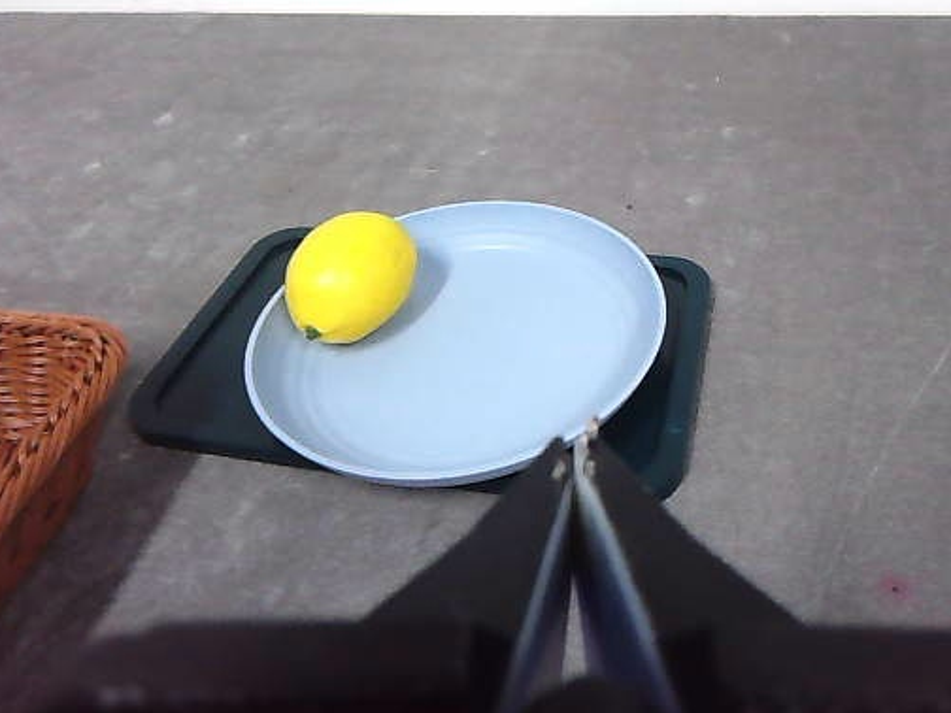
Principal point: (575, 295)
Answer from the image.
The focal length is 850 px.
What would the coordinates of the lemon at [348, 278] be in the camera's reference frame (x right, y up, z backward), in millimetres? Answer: -107, 8, -402
